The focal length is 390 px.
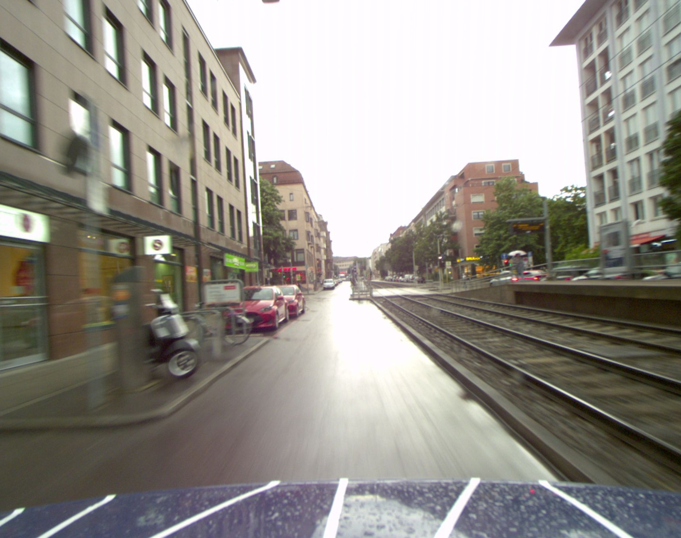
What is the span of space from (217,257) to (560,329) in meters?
15.3

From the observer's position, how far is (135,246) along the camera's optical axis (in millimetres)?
12064

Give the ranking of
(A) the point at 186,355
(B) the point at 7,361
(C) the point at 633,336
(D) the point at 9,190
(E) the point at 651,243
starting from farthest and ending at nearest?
(E) the point at 651,243 → (C) the point at 633,336 → (B) the point at 7,361 → (D) the point at 9,190 → (A) the point at 186,355

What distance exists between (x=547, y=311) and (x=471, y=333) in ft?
15.5

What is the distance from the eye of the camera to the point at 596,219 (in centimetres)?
3095

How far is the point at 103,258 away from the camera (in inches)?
415

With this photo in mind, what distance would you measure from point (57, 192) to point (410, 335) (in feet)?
29.6

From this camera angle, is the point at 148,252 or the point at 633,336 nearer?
the point at 633,336

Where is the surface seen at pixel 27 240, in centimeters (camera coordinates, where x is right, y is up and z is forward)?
(-646, 57, 813)

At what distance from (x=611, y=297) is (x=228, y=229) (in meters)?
17.8

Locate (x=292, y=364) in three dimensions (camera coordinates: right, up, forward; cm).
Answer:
(-98, -196, 789)

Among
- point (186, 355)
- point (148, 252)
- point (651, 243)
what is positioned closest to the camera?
point (186, 355)

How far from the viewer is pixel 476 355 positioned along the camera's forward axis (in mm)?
7867

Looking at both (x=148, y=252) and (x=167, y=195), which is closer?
(x=148, y=252)

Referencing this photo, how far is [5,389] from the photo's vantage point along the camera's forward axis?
643cm

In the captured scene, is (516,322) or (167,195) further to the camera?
(167,195)

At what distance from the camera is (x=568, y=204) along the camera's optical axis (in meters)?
38.8

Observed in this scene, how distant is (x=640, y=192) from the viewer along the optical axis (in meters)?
26.3

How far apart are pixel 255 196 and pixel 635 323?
80.9ft

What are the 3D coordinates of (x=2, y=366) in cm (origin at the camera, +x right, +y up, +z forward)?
(-724, -211, 834)

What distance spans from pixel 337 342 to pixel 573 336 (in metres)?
5.89

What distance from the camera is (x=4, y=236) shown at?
7.58 meters

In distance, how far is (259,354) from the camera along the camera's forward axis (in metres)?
9.01
